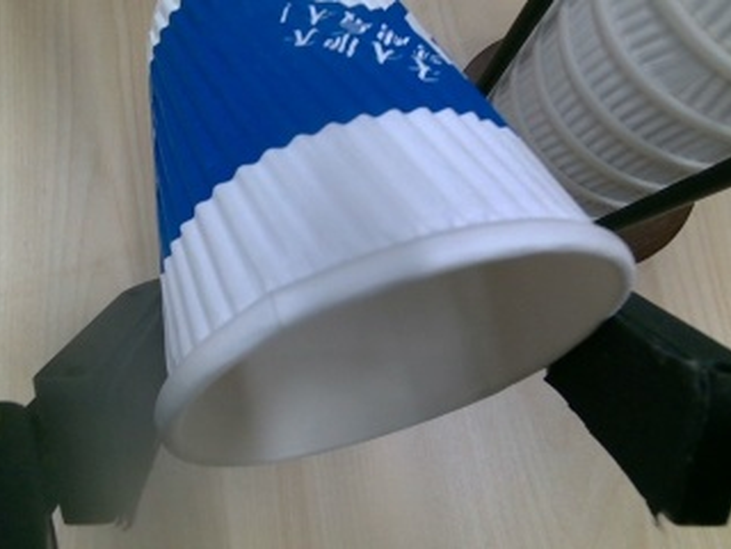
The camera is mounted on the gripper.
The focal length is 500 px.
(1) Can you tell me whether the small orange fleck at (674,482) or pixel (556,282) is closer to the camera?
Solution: This photo doesn't show any small orange fleck.
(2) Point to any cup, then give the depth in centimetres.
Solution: (343,216), 5 cm
